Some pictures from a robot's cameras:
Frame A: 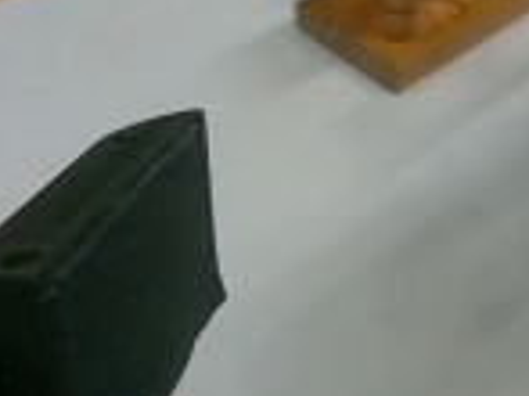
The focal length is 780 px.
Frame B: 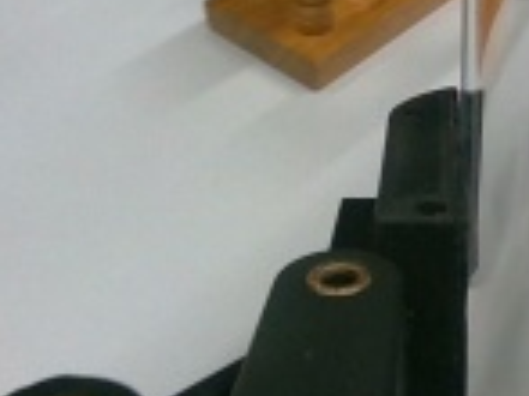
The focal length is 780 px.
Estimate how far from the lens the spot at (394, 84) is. 314 mm
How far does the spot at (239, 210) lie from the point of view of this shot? 279 mm
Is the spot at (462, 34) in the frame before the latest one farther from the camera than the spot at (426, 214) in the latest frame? Yep
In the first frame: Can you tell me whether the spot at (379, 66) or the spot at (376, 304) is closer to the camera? The spot at (376, 304)
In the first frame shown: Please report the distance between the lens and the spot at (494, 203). 280 mm
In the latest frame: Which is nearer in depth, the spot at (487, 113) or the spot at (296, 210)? The spot at (487, 113)
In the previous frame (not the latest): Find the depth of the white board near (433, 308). 254 mm
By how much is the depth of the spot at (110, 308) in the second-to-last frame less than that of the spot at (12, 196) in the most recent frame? 217 mm
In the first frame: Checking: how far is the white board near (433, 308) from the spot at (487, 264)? 26 mm
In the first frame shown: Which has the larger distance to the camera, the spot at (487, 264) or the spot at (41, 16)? The spot at (41, 16)
